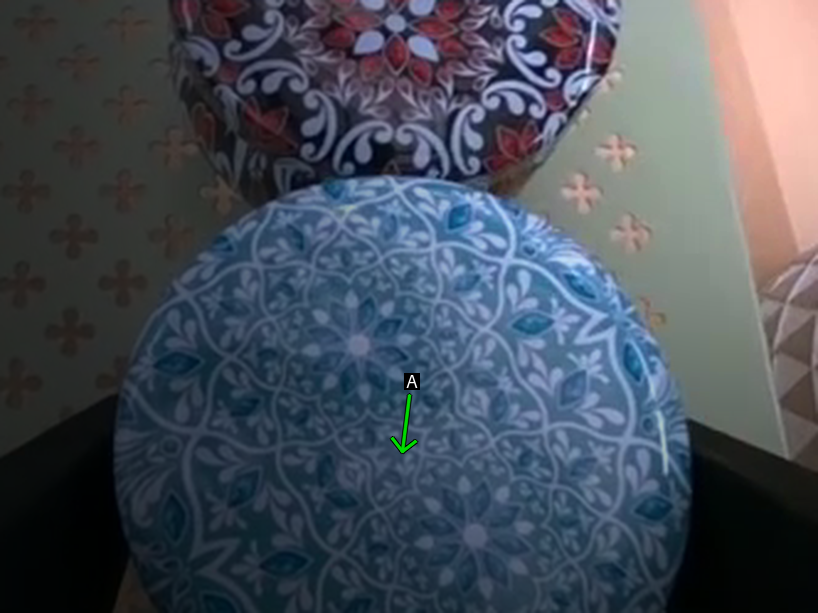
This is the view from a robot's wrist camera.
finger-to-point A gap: 3 centimeters
